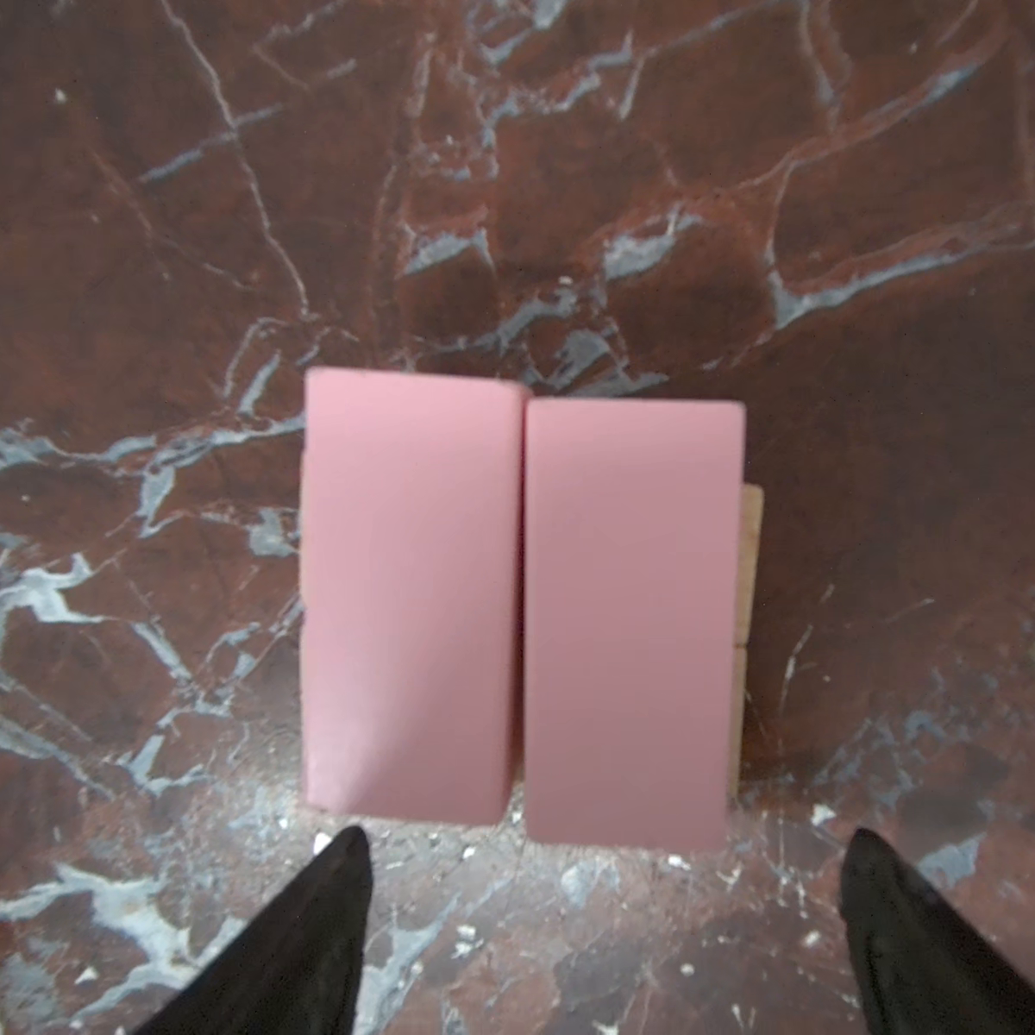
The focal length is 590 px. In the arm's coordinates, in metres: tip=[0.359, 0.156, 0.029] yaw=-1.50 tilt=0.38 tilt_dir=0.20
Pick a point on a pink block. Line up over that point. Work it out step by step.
Pink block: at (630, 465)
Where the gripper would land: (599, 783)
Error right in the picture ≈ 0.006 m
Error up in the picture ≈ 0.059 m
Picture right, in the arm's axes = (cos(yaw), sin(yaw)) = (cos(-1.50), sin(-1.50)) = (0.071, -0.997)
Picture up, in the arm's axes = (-sin(yaw), cos(yaw)) = (0.997, 0.071)
Move = error right × picture right + error up × picture up = 0.006 × (0.071, -0.997) + 0.059 × (0.997, 0.071) = (0.059, -0.002) m
Goal = tip + move = (0.359, 0.156) + (0.059, -0.002) = (0.418, 0.154) m
Distance to move = √(0.059² + (-0.002)²) = 0.059 m
Lined up before moving (within 0.02 m)? 0.059 ≥ 0.02, so no
